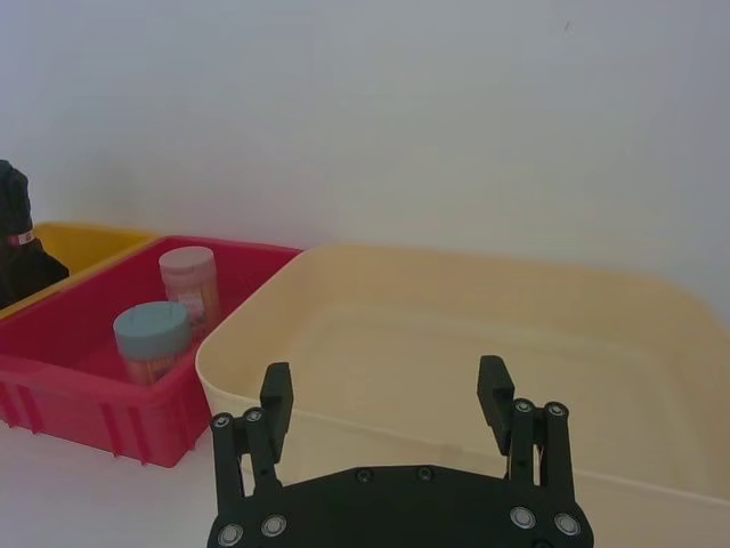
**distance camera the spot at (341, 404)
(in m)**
About 0.367 m.

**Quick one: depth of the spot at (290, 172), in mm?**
About 468 mm.

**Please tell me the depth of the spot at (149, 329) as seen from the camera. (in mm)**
About 310 mm.

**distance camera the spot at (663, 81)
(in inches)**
About 13.1 in.

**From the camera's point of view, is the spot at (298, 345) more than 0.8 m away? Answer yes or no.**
No.

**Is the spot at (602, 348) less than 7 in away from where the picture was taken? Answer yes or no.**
No.

